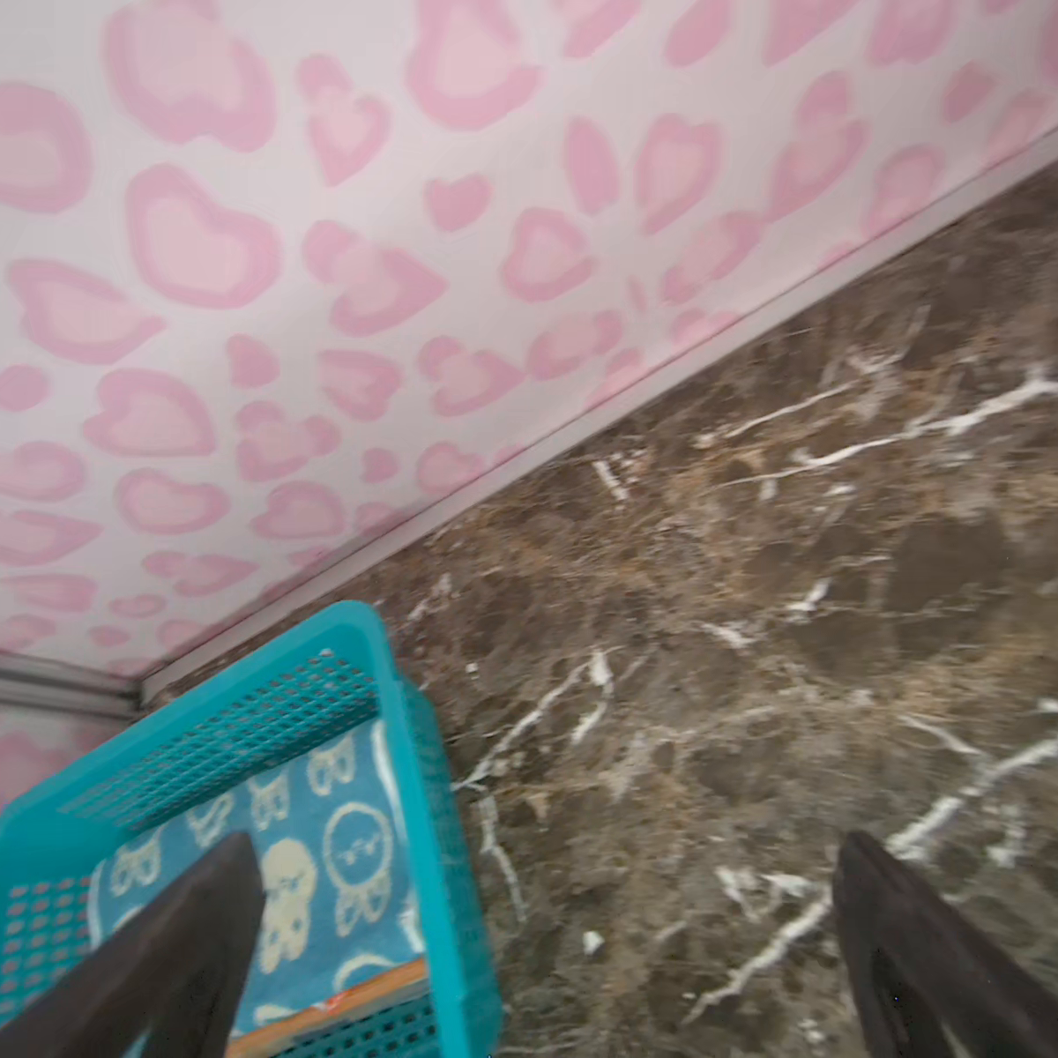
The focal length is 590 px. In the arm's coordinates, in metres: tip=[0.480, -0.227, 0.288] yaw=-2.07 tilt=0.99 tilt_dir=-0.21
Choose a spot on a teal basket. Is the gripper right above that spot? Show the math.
Teal basket: at (319, 681)
Spot straight below the gripper: (733, 851)
Offset right in the picture: about -0.242 m
Offset up in the picture: about 0.096 m
Picture right, in the arm's axes = (cos(yaw), sin(yaw)) = (cos(-2.07), sin(-2.07)) = (-0.479, -0.878)
Picture up, in the arm's axes = (-sin(yaw), cos(yaw)) = (0.878, -0.479)
Move = offset right * picture right + offset up * picture up = -0.242 * (-0.479, -0.878) + 0.096 * (0.878, -0.479) = (0.200, 0.166) m
Goal = tip + move = (0.480, -0.227) + (0.200, 0.166) = (0.680, -0.061) m
Length of the move = sqrt(0.200^2 + 0.166^2) = 0.260 m
Lined up (within 0.02 m)? 0.260 >= 0.02, so no
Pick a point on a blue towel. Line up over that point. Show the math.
Blue towel: at (319, 817)
Spot straight below the gripper: (733, 851)
Offset right in the picture: about -0.242 m
Offset up in the picture: about 0.020 m
Picture right, in the arm's axes = (cos(yaw), sin(yaw)) = (cos(-2.07), sin(-2.07)) = (-0.479, -0.878)
Picture up, in the arm's axes = (-sin(yaw), cos(yaw)) = (0.878, -0.479)
Move = offset right * picture right + offset up * picture up = -0.242 * (-0.479, -0.878) + 0.020 * (0.878, -0.479) = (0.133, 0.203) m
Goal = tip + move = (0.480, -0.227) + (0.133, 0.203) = (0.613, -0.024) m
Length of the move = sqrt(0.133^2 + 0.203^2) = 0.243 m
Already lined up (within 0.02 m)? 0.243 >= 0.02, so no
